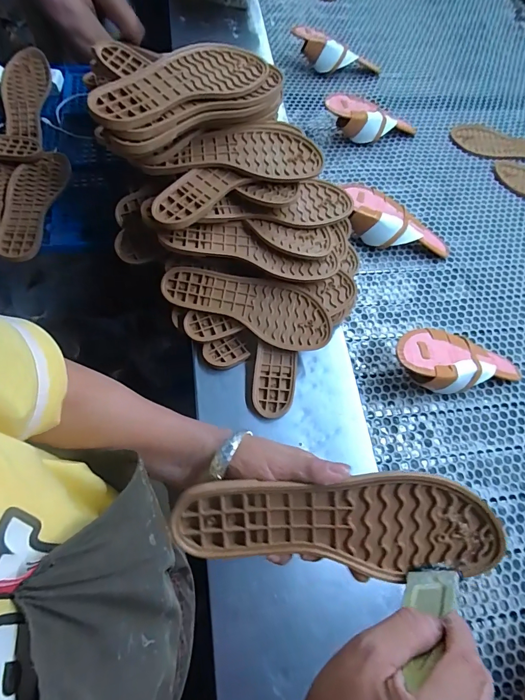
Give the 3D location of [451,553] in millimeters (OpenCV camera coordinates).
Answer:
(148, 160, 290)

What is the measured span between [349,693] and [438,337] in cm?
46.5

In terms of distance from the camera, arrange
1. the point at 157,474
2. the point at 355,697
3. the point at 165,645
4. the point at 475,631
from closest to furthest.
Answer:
1. the point at 355,697
2. the point at 165,645
3. the point at 157,474
4. the point at 475,631

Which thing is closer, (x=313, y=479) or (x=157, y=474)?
(x=313, y=479)

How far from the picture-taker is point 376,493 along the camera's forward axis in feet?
0.911

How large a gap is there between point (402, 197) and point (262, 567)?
0.699 metres

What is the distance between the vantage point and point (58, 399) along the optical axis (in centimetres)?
30.5

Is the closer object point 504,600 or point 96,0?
point 504,600

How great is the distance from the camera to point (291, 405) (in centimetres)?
53.2

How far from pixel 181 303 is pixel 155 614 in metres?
0.380

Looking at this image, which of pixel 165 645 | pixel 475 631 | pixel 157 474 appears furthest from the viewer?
pixel 475 631

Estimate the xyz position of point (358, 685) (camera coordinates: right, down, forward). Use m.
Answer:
(0.049, 0.173, 0.191)

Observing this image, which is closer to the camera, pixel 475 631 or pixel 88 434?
pixel 88 434

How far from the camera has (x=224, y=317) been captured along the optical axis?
0.542 metres

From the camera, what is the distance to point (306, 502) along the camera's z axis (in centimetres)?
28.4

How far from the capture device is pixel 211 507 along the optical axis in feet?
0.940

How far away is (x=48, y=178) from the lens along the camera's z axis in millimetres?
644

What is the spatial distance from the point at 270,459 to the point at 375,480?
8.0 centimetres

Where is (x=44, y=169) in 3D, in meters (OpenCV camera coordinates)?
(-0.383, -0.317, 0.649)

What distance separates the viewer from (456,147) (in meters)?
0.804

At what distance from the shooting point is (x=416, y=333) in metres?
0.539

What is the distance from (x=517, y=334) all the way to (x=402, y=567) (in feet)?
1.666

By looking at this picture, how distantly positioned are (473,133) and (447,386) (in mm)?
641
